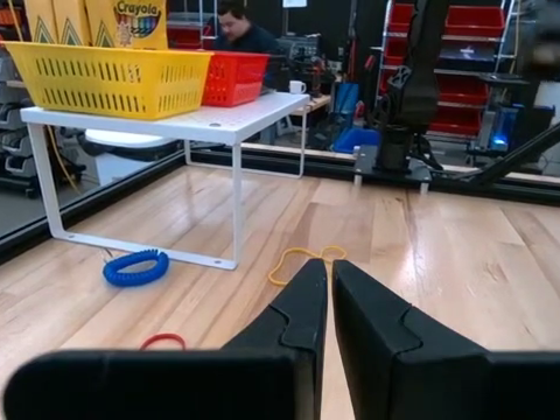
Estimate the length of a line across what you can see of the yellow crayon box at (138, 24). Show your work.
Physical span ≈ 7.3 cm
Edge pixels: (90, 24), (166, 24)
Span in pixels = 166 − 90 = 76 px
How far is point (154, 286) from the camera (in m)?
0.34
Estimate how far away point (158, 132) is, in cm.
32.8
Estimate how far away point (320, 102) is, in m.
2.16
